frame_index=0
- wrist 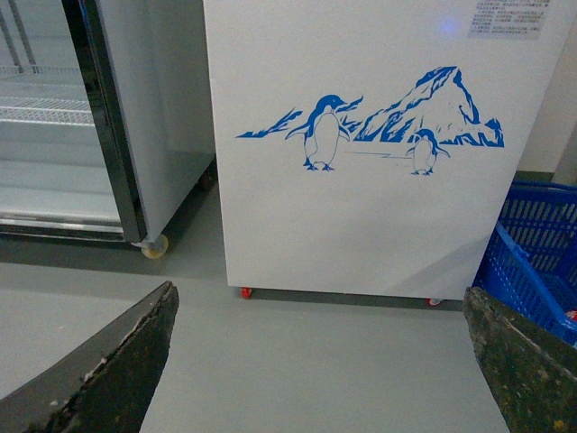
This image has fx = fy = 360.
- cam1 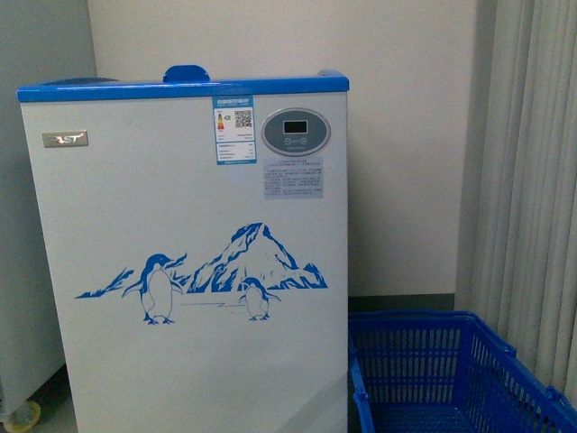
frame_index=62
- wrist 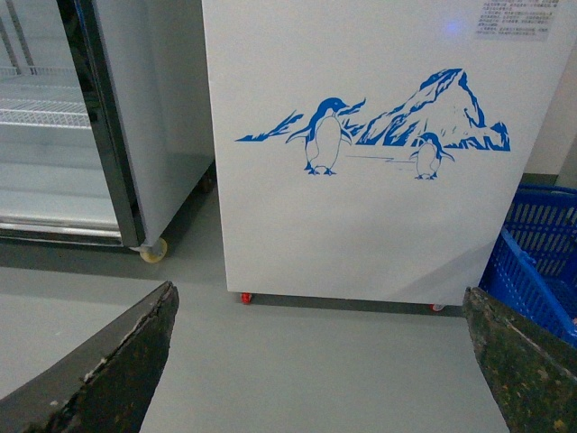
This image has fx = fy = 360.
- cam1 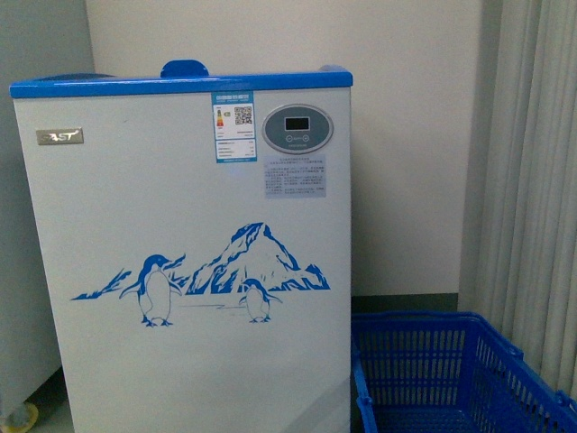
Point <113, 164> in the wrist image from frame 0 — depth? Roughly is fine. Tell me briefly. 69 cm, roughly.
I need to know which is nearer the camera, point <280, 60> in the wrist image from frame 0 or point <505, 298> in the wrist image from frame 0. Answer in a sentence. Point <280, 60> in the wrist image from frame 0 is in front.
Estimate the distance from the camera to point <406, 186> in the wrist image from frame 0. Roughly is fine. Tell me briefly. Estimated at 62 cm.
